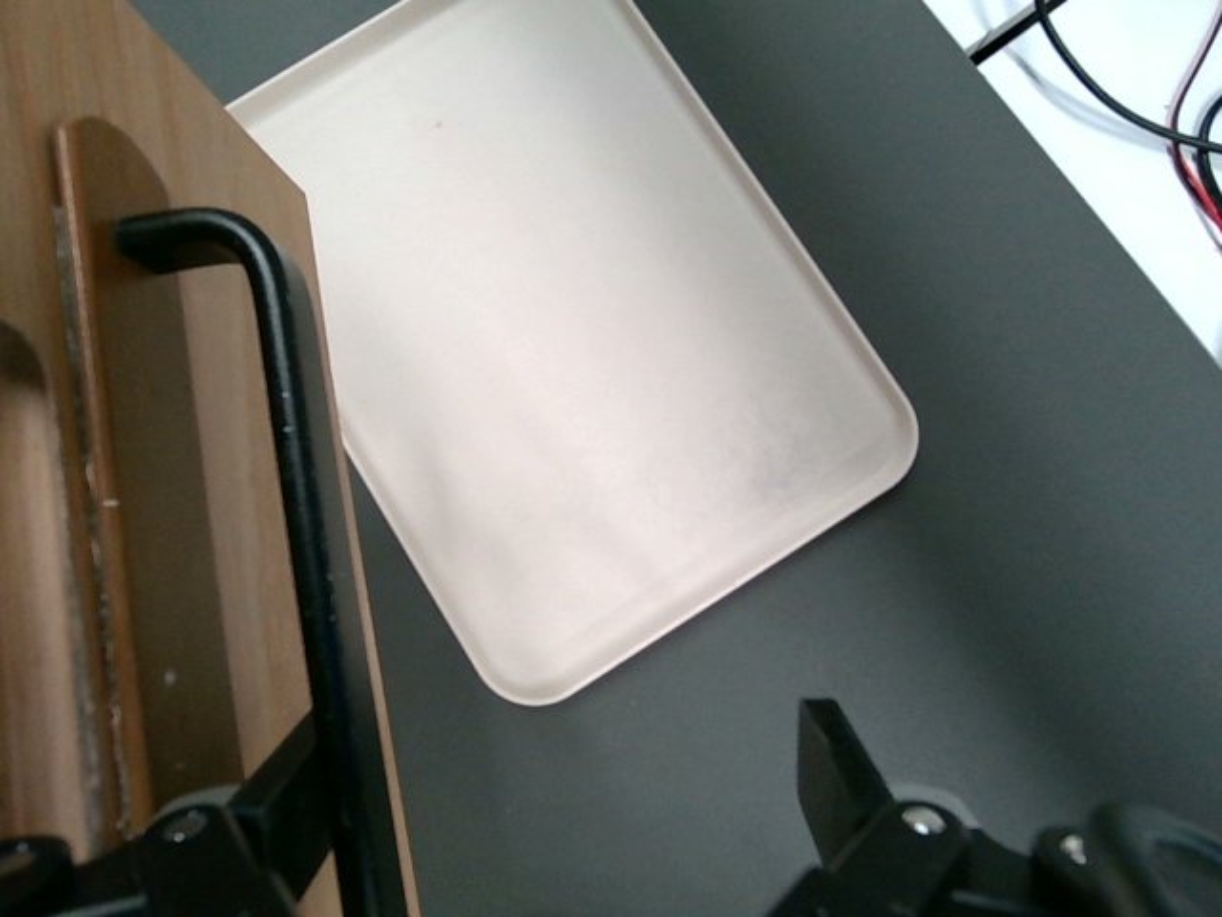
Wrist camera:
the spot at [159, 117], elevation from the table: 24.1 cm
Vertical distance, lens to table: 40.1 cm
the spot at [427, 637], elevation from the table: 0.0 cm
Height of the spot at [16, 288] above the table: 28.2 cm
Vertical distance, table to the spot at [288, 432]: 27.5 cm
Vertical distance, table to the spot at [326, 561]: 27.4 cm
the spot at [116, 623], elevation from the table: 27.4 cm
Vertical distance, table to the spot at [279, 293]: 27.0 cm
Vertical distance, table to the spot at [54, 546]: 27.7 cm
